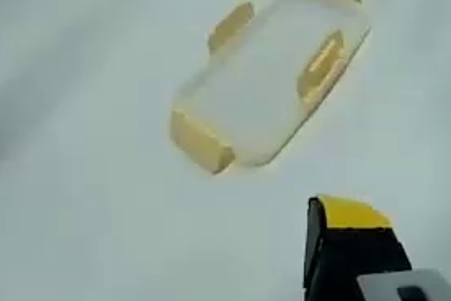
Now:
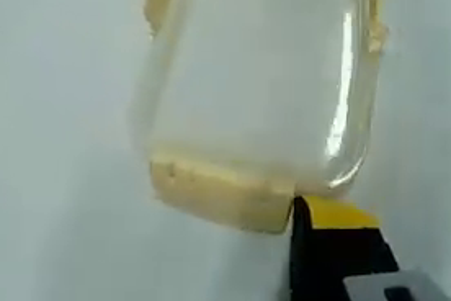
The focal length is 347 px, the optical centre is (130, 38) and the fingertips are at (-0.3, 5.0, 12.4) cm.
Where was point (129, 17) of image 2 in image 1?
[205, 42]
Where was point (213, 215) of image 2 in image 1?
[192, 154]
